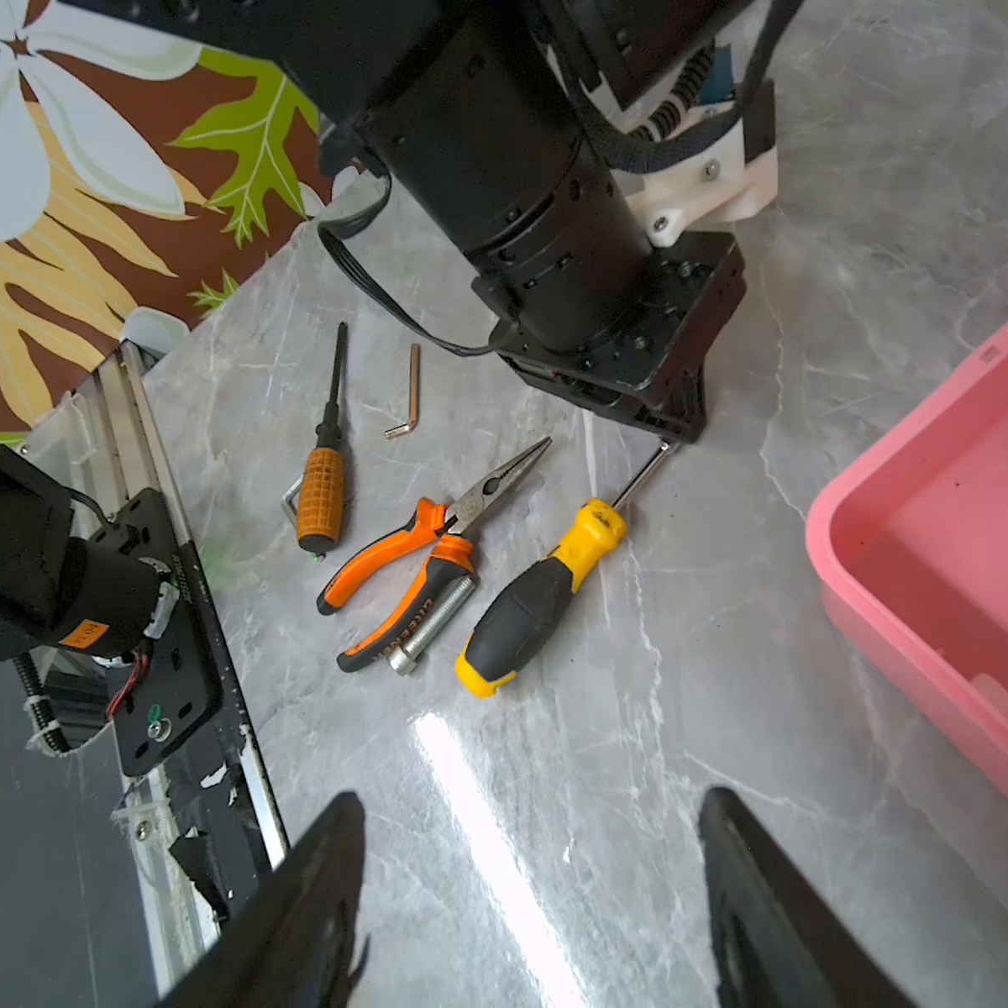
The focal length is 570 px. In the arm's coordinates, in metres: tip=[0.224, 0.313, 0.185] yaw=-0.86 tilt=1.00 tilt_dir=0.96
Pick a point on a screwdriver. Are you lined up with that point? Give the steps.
Screwdriver: at (520, 621)
Going straight down, the gripper lands at: (669, 823)
Gap right in the image ~ -0.056 m
Gap up in the image ~ 0.080 m
Image right, in the arm's axes = (cos(yaw), sin(yaw)) = (cos(-0.86), sin(-0.86)) = (0.652, -0.758)
Image up, in the arm's axes = (-sin(yaw), cos(yaw)) = (0.758, 0.652)
Move = gap right * image right + gap up * image up = -0.056 * (0.652, -0.758) + 0.080 * (0.758, 0.652) = (0.024, 0.095) m
Goal = tip + move = (0.224, 0.313) + (0.024, 0.095) = (0.248, 0.408) m
Distance to move = sqrt(0.024**2 + 0.095**2) = 0.098 m
Lined up (within 0.02 m)? 0.098 >= 0.02, so no
